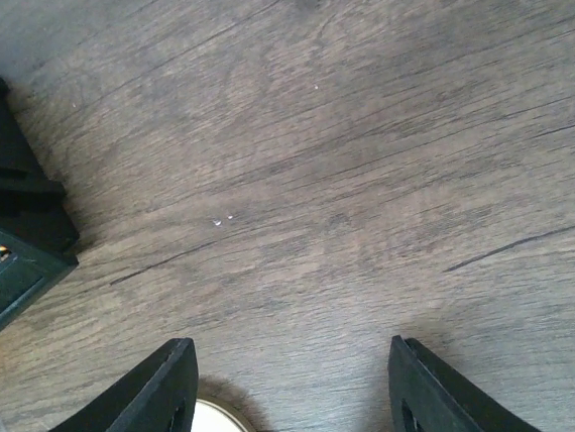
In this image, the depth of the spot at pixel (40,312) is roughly 25.6 centimeters.
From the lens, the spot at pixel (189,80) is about 22.6 centimeters away.
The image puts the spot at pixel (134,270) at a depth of 23.4 centimeters.
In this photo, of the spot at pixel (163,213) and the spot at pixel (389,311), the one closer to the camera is the spot at pixel (389,311).
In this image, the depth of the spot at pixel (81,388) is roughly 24.4 centimeters.
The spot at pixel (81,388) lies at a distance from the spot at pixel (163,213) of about 12.5 centimeters.
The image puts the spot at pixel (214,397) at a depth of 21.5 centimeters.
